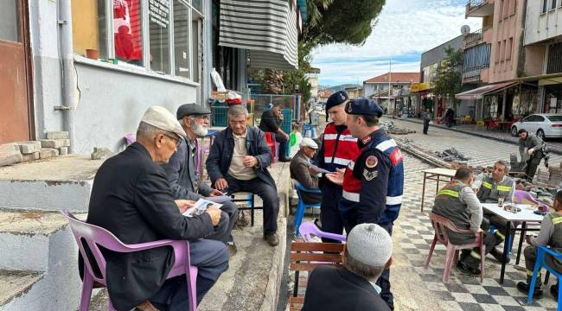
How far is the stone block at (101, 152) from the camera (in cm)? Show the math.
Endpoints: (90, 153), (113, 153)
Real size ≈ 19.3 cm
Size in the image = 113 - 90 = 23 px
Focal length ≈ 410 px
Depth = focal length * real size / size in the image = 410 * 19.3 / 23 = 344.0 cm
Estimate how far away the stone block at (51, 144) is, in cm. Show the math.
Endpoints: (40, 141), (62, 142)
Real size ≈ 19.2 cm
Size in the image = sqrt((62 - 40)^2 + (142 - 141)^2) = 22 px
Depth = focal length * real size / size in the image = 410 * 19.2 / 22 = 357.8 cm
